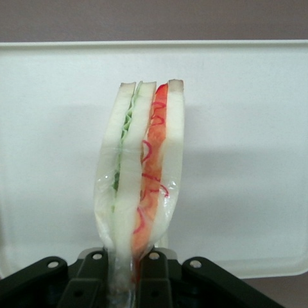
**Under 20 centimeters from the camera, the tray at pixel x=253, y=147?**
no

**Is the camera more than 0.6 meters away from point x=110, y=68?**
no

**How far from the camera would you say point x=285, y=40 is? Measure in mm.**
257 millimeters

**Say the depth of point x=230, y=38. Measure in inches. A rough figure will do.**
10 inches

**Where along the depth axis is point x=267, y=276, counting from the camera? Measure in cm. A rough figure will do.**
31 centimeters

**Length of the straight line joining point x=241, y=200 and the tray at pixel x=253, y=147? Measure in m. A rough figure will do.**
0.06 meters

